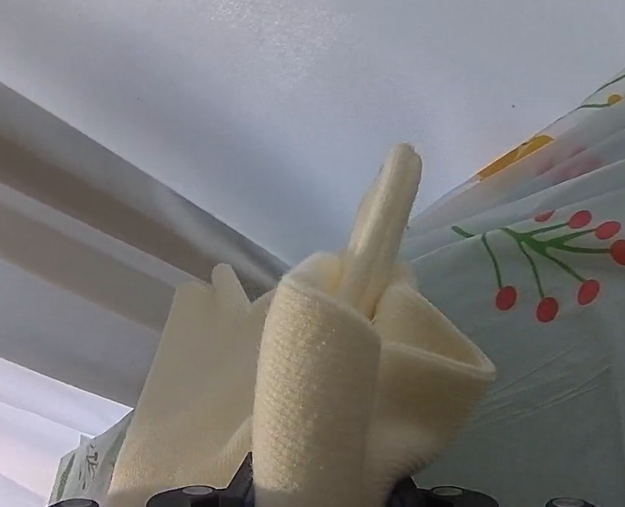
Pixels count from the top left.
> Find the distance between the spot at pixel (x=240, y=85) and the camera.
Around 32.0 centimetres
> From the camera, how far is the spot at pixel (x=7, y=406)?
Around 70.6 centimetres
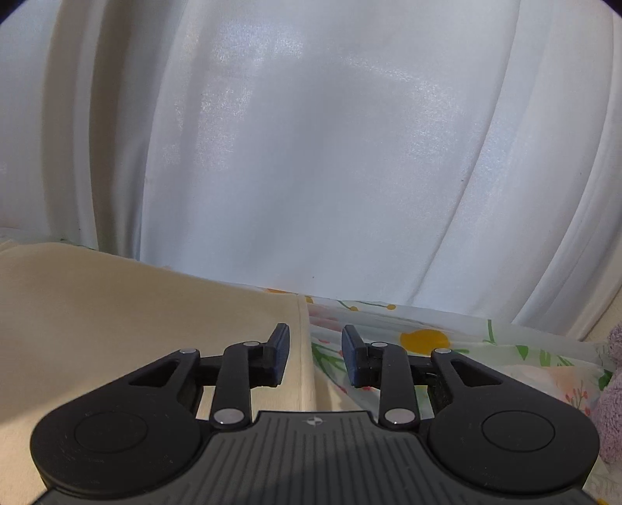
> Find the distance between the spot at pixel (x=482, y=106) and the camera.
Around 21.8 centimetres
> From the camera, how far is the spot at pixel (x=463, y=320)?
Around 33.6 centimetres
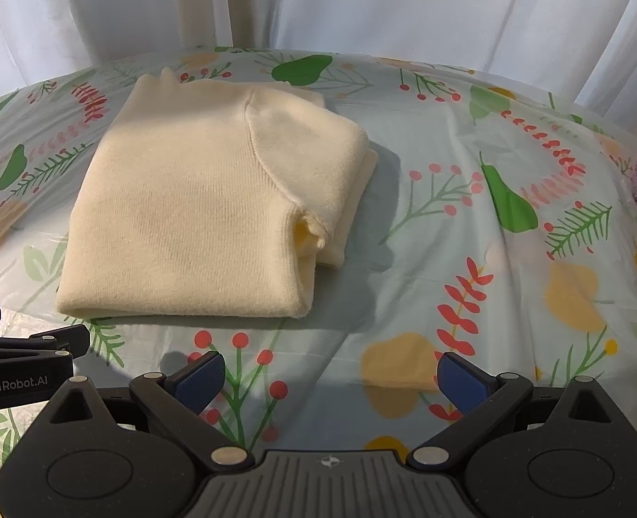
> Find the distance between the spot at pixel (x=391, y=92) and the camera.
Around 36.2 centimetres
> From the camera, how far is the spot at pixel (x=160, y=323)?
Around 22.1 centimetres
